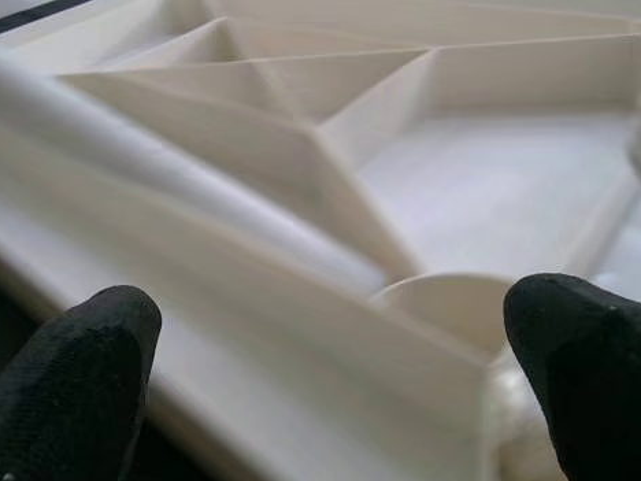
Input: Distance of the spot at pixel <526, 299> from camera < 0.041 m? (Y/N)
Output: N
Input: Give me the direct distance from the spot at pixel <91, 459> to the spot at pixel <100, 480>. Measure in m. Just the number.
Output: 0.005
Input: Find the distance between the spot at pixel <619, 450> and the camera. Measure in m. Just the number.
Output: 0.073
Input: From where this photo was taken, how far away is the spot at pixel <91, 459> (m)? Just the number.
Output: 0.070
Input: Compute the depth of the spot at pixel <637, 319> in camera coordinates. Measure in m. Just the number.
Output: 0.074
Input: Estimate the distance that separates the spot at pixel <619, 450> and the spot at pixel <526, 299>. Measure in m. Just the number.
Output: 0.030
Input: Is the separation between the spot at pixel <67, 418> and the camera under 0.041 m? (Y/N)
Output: N
